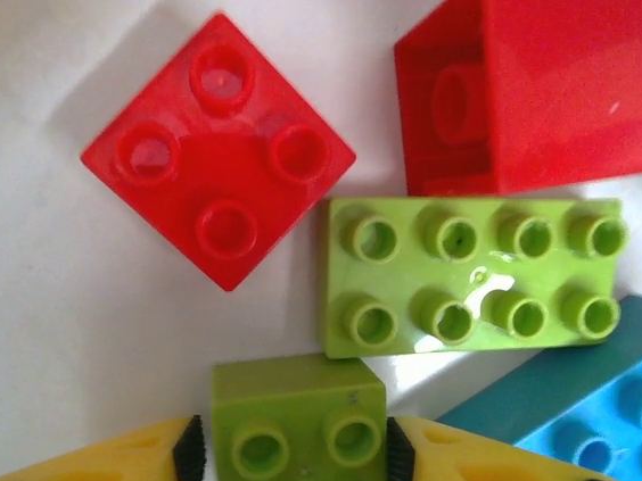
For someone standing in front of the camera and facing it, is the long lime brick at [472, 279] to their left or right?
left
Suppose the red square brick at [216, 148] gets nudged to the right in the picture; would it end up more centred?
yes
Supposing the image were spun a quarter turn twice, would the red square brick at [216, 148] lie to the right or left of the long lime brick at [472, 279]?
right
